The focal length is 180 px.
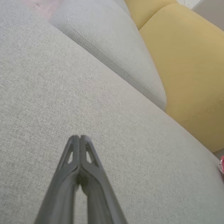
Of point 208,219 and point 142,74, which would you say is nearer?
point 208,219

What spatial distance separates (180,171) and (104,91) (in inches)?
8.05

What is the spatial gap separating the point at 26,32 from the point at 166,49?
3.266 feet

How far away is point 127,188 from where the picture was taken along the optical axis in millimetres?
217

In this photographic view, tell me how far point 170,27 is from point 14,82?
4.146ft

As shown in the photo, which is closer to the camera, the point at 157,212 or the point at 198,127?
the point at 157,212

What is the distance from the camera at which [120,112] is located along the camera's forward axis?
1.021 ft

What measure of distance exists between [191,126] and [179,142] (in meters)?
0.40

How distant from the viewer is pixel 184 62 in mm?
946

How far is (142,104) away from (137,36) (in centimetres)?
81.0

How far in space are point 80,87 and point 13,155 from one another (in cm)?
15.7

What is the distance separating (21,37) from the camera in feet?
0.81

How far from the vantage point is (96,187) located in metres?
0.07

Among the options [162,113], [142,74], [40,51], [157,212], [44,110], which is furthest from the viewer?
[142,74]

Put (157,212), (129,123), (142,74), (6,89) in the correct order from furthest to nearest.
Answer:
(142,74)
(129,123)
(157,212)
(6,89)

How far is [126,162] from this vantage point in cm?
24.4

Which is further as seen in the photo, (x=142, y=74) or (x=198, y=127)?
(x=198, y=127)

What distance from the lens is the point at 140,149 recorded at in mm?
286

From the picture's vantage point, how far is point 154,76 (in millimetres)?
808

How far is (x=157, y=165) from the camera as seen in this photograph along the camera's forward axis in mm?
296

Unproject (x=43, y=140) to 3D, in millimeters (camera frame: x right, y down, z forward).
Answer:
(-69, 29, 168)

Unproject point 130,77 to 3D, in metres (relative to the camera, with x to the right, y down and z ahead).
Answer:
(0.064, -0.126, 0.670)

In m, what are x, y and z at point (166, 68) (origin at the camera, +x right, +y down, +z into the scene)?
(0.282, -0.228, 1.017)
